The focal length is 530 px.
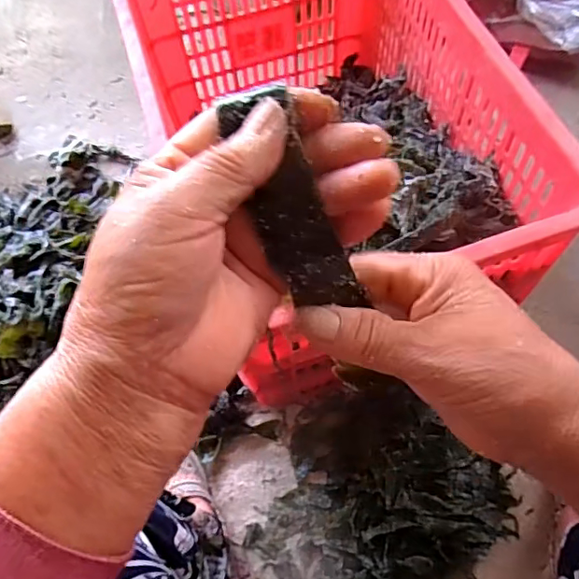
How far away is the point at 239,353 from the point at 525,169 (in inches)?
17.35

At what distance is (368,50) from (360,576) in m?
0.744

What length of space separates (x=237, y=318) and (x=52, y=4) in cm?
117.5

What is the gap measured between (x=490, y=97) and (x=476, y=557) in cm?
48.9

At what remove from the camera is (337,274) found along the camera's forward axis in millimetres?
208

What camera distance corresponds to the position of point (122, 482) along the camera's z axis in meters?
0.175

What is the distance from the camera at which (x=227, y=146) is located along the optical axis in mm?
176

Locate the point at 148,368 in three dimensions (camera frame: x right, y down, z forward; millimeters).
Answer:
(-46, 26, 170)

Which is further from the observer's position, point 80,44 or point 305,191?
point 80,44

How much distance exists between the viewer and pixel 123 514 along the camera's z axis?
177 millimetres

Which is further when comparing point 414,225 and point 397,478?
point 397,478

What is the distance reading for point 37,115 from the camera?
931 millimetres

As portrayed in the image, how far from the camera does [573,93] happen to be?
0.895 meters

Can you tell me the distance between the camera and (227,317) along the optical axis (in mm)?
188

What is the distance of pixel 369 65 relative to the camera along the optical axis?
85.4 centimetres

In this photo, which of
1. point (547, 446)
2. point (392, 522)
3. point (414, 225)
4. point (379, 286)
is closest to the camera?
point (547, 446)

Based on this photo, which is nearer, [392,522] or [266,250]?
[266,250]

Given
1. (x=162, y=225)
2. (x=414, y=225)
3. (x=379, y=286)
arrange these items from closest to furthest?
(x=162, y=225), (x=379, y=286), (x=414, y=225)

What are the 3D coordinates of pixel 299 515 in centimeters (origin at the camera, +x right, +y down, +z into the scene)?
(1.1, 26.2, 61.1)

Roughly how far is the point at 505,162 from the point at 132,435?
0.502 meters

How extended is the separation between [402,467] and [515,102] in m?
0.397

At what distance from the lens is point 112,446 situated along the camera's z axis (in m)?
0.170

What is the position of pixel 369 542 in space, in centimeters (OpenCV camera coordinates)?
(8.6, 27.3, 56.7)
